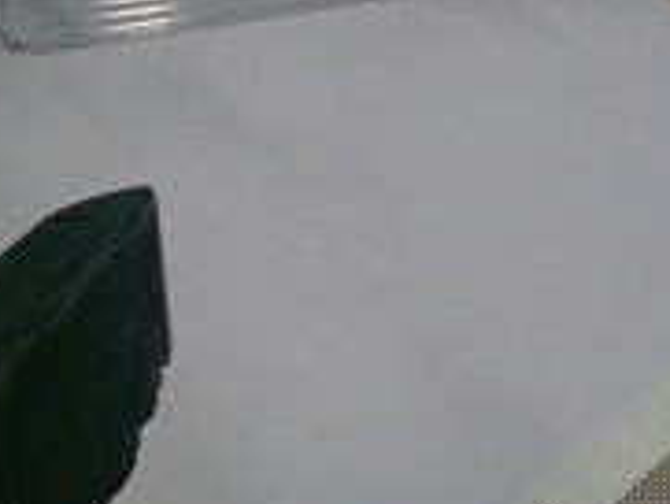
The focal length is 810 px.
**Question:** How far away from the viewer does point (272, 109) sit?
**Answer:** 30.0 centimetres

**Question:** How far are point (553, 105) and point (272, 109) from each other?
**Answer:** 12.4 centimetres

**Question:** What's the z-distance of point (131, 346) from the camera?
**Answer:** 8.1 centimetres

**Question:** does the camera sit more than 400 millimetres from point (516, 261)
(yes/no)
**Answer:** no

